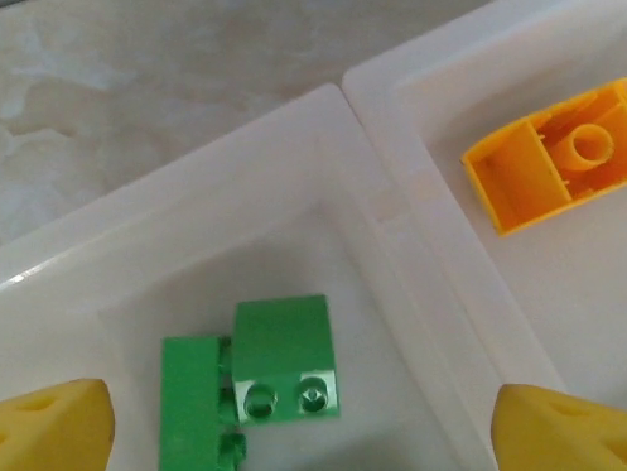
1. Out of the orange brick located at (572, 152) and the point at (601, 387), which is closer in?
the orange brick located at (572, 152)
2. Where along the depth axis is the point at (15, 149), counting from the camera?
around 0.210 meters
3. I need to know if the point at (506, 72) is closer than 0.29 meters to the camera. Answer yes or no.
yes
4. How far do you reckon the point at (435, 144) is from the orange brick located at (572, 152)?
around 0.053 meters
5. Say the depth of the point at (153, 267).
around 0.184 meters
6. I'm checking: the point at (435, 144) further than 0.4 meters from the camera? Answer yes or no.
no
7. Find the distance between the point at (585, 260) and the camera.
around 0.192 meters
